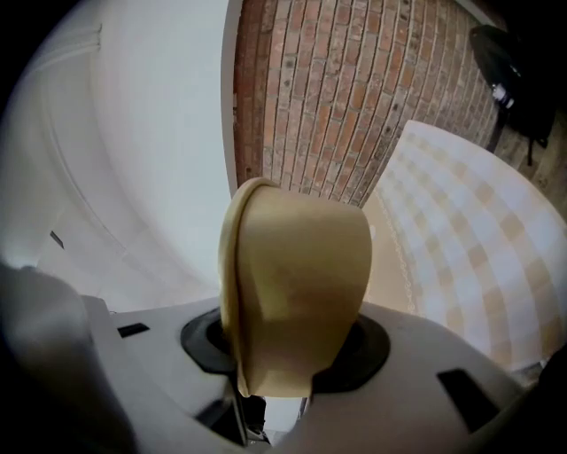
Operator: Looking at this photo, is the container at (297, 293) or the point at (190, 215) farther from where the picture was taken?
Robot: The point at (190, 215).
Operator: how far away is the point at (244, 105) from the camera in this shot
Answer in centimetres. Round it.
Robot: Roughly 51 centimetres.
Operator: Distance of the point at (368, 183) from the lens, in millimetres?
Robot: Roughly 638 millimetres.
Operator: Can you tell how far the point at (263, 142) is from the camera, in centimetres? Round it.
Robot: Roughly 62 centimetres.
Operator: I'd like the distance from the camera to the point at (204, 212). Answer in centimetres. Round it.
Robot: Roughly 90 centimetres.
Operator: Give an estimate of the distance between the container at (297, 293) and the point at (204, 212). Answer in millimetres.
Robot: Roughly 1038 millimetres.
